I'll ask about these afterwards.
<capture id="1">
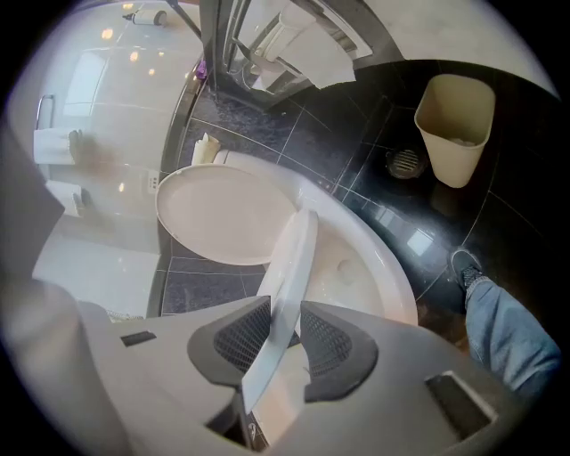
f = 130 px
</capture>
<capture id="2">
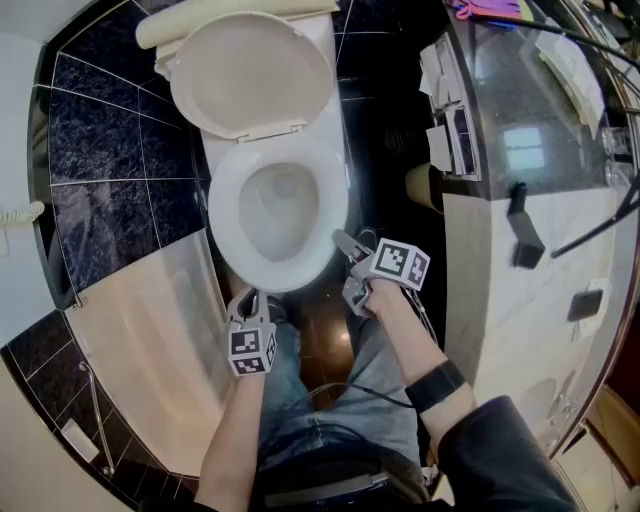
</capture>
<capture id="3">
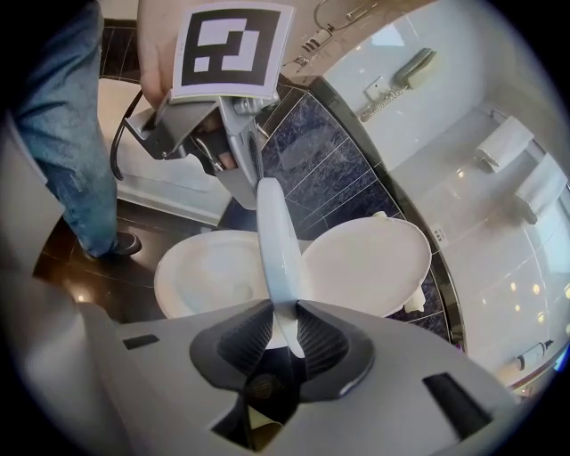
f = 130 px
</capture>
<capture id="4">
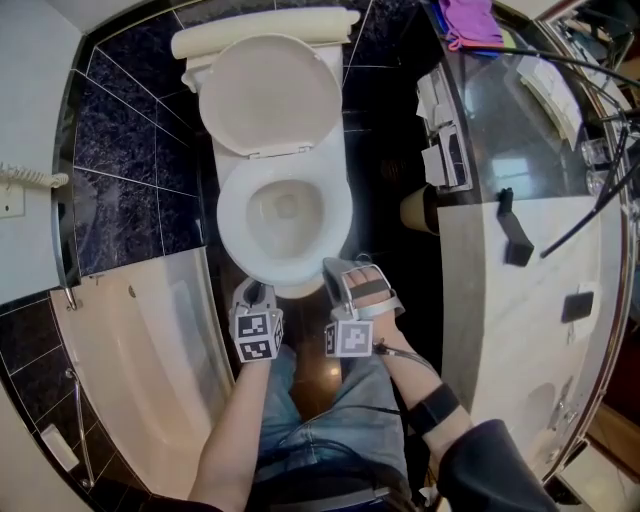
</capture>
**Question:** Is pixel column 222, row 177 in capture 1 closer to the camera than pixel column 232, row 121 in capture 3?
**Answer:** no

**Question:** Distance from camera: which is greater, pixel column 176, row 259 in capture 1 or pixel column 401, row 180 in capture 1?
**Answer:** pixel column 176, row 259 in capture 1

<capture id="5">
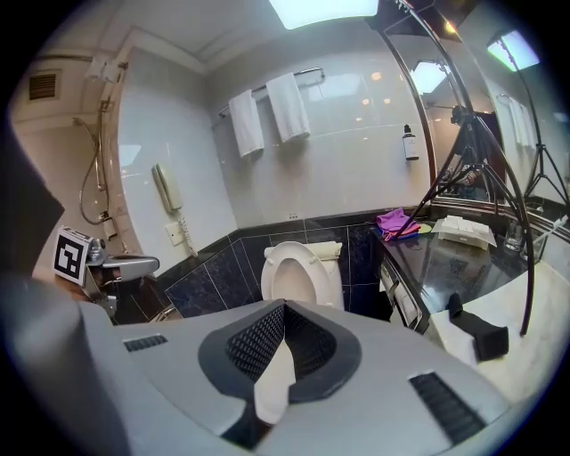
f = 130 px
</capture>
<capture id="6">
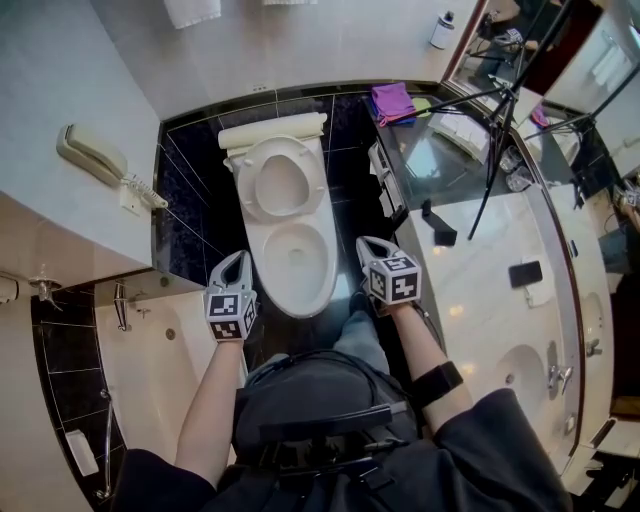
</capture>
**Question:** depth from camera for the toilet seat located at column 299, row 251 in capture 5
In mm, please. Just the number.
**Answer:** 596

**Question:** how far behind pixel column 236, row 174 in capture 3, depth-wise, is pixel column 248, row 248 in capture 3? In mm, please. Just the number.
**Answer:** 395

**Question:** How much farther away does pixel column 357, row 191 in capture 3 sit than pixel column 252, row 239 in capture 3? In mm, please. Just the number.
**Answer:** 214

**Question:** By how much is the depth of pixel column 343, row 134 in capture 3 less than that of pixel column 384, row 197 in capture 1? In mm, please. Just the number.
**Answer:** 138

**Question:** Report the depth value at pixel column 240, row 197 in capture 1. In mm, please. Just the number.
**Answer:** 385

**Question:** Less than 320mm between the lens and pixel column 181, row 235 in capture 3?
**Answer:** no

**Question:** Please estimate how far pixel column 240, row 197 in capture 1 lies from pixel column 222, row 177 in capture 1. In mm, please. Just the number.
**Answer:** 76

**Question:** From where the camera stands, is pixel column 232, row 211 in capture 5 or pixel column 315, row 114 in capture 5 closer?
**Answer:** pixel column 315, row 114 in capture 5

